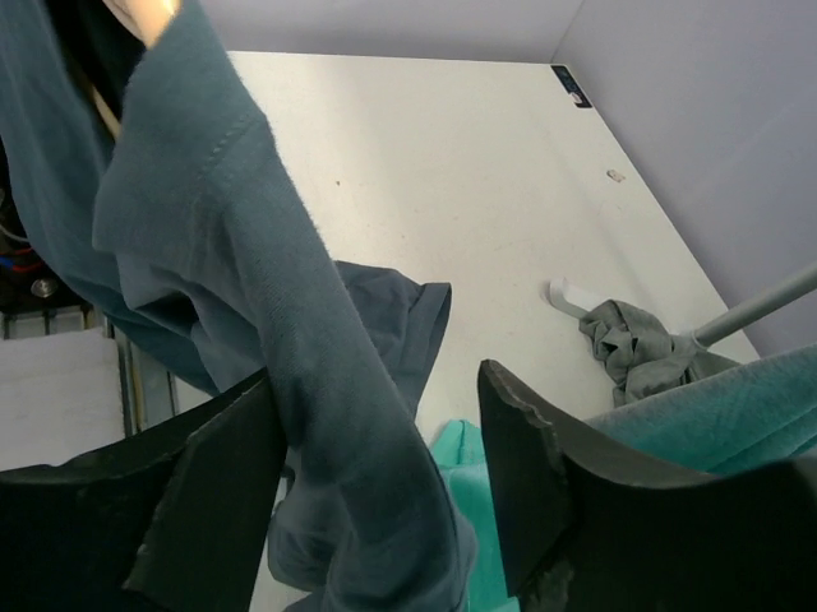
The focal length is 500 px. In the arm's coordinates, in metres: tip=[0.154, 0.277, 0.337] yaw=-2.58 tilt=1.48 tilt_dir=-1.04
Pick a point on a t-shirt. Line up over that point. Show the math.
T-shirt: pixel (255, 293)
Spot straight below the gripper: (296, 541)
Offset right in the picture: about -0.039 m
Offset up in the picture: about -0.002 m
Picture right, in the arm's axes = (cos(yaw), sin(yaw)) = (cos(-2.58), sin(-2.58)) = (-0.846, -0.533)
Picture up, in the arm's axes = (-sin(yaw), cos(yaw)) = (0.533, -0.846)
Move = offset right * picture right + offset up * picture up = -0.039 * (-0.846, -0.533) + (-0.002) * (0.533, -0.846) = (0.032, 0.022) m
New position = tip + move = (0.154, 0.277) + (0.032, 0.022) = (0.186, 0.299) m
Distance to move = sqrt(0.032^2 + 0.022^2) = 0.039 m
Lined up already (within 0.02 m)? 0.039 >= 0.02, so no
